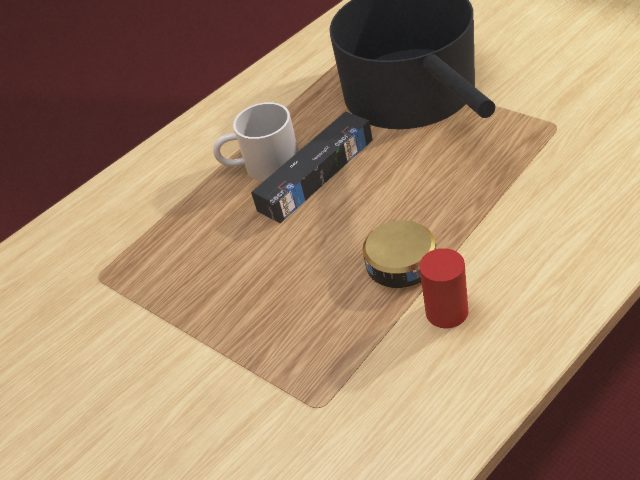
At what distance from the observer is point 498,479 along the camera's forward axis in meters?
1.512

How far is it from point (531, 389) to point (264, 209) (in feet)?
1.377

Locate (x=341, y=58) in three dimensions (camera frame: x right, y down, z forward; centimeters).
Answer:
(2.9, -24.8, 115.4)

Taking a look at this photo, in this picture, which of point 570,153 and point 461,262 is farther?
point 570,153

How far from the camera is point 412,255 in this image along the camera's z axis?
0.966m

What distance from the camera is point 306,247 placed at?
1054 millimetres

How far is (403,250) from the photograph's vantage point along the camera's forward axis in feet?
3.194

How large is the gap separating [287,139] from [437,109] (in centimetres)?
21.5

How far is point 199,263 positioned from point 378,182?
25.7 centimetres

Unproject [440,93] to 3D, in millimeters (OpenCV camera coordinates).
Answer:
(164, -199, 1148)

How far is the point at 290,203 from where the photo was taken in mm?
1091

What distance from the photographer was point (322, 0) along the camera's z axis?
279.3 centimetres

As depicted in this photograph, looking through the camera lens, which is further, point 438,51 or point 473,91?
point 438,51

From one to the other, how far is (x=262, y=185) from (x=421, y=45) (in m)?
0.385

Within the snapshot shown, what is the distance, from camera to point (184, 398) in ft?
3.038

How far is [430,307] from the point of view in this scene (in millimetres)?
916

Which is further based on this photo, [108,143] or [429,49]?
[108,143]
